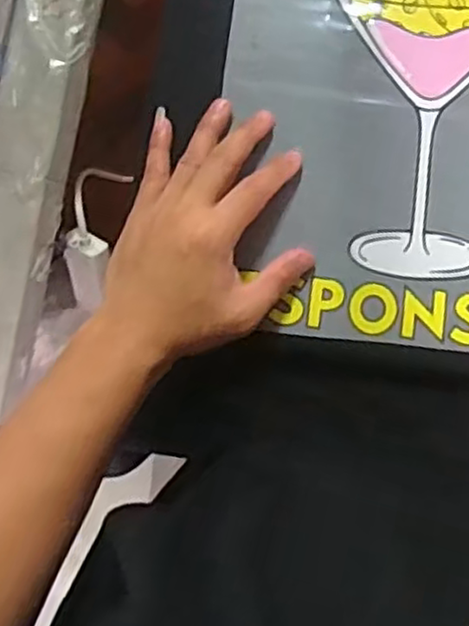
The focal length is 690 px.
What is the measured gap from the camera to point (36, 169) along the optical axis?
2.081 feet

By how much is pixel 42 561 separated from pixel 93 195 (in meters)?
0.416

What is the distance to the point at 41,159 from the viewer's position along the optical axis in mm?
636

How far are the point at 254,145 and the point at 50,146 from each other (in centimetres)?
26.1

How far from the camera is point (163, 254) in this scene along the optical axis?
430mm

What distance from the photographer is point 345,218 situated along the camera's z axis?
459 millimetres

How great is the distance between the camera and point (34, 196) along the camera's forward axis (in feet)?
2.095

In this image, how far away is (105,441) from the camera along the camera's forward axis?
0.433m

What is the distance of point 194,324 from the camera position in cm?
43.8

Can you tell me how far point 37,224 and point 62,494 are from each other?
0.961 ft

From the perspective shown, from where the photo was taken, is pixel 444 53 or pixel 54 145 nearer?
pixel 444 53

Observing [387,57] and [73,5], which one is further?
[73,5]

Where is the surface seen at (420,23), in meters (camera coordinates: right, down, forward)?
(0.126, -0.199, 0.441)

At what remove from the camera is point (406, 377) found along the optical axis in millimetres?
455

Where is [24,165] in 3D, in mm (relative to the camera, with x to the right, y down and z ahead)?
(-182, -131, 629)

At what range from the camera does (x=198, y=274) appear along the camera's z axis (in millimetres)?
430

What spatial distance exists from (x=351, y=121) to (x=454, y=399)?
0.642 ft

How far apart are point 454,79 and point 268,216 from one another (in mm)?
159

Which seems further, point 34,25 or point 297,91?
point 34,25

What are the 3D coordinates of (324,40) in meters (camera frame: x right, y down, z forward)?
(0.060, -0.189, 0.456)

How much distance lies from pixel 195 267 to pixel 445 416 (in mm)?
185
